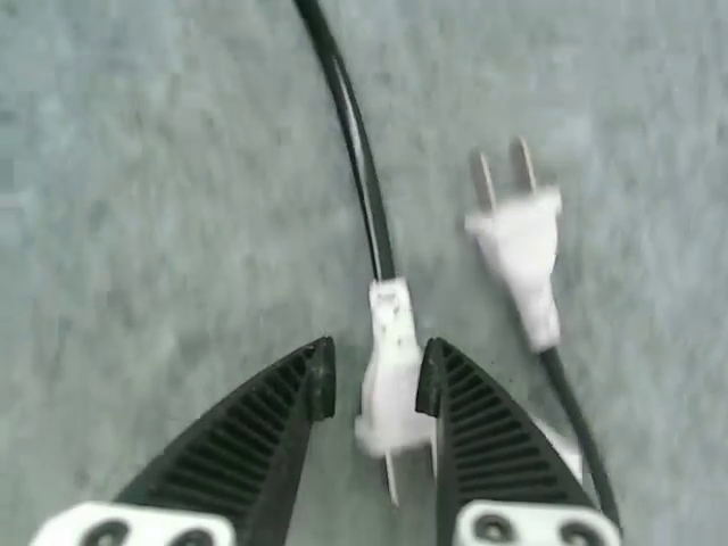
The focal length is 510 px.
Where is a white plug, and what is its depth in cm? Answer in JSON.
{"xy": [388, 427], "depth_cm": 12.3}
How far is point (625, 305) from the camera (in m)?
0.156
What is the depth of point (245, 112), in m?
0.119
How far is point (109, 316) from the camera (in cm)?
11.4
